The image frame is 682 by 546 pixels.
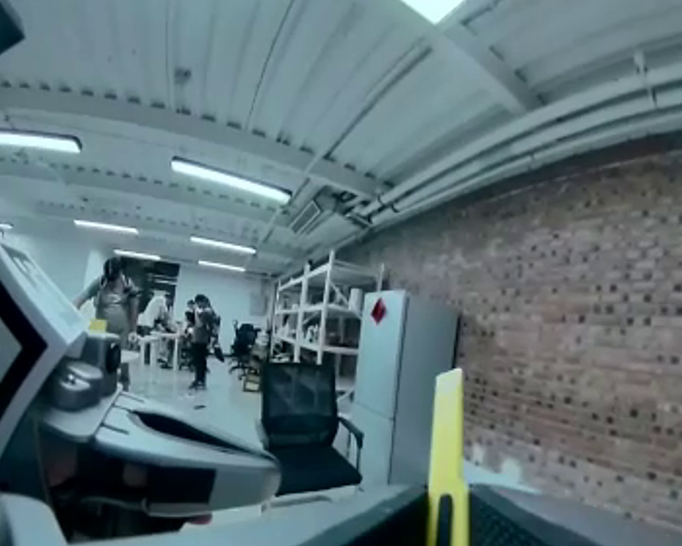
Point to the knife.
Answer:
(443, 467)

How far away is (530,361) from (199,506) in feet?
5.803

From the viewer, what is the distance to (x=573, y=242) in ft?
4.352

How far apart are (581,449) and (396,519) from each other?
1.662 m

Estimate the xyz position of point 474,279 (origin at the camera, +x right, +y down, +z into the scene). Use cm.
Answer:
(95.5, 2.5, 200.5)

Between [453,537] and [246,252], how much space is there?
567.7cm

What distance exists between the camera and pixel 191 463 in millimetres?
121

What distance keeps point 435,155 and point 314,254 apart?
2937 millimetres

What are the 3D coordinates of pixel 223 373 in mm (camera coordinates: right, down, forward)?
(-2380, 1837, 5751)

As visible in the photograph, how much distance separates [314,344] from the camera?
3030mm

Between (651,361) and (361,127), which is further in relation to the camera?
(361,127)

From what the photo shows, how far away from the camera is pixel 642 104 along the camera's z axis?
862 mm

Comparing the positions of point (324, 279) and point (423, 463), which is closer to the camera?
point (423, 463)

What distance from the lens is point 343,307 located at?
9.820 ft

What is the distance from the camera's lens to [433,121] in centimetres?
213.4

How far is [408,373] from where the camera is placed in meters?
1.752

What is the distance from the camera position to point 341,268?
2999 millimetres

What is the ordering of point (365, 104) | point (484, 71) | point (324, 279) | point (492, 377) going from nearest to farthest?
point (484, 71)
point (492, 377)
point (365, 104)
point (324, 279)
